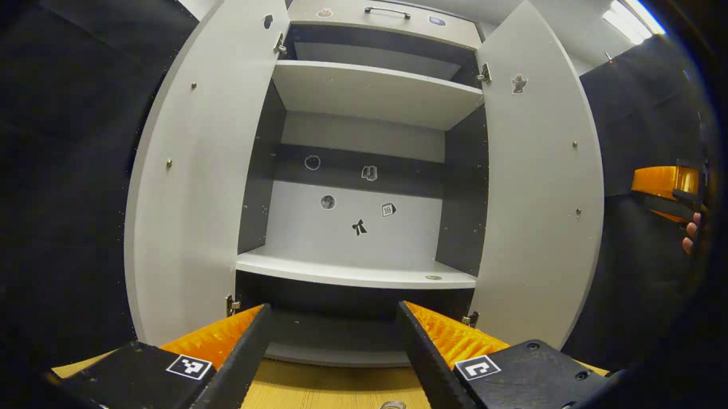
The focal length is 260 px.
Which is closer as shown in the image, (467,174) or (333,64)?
(333,64)

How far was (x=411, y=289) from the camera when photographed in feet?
2.22

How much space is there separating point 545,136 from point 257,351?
0.43 meters

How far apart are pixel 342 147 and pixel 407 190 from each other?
0.723ft

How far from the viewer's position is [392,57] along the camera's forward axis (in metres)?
0.58

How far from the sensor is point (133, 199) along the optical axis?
0.463 feet

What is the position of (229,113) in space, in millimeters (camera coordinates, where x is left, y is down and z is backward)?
(175, -135, -285)

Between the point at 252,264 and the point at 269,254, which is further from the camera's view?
the point at 269,254

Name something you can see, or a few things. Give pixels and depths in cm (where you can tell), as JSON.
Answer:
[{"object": "wooden table", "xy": [306, 406]}, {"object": "cabinet", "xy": [370, 143], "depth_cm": 68.4}]

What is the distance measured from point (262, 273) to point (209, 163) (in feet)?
0.74

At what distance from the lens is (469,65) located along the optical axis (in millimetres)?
529

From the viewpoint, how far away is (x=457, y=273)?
20.43 inches

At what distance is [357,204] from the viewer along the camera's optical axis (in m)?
0.68

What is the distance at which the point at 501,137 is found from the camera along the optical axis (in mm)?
422

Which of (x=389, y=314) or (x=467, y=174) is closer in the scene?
(x=467, y=174)

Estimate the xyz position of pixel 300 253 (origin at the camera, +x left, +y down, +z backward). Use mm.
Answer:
(168, 151, -663)

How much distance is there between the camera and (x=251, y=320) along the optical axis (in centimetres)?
12.2

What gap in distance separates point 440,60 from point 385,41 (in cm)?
16.0
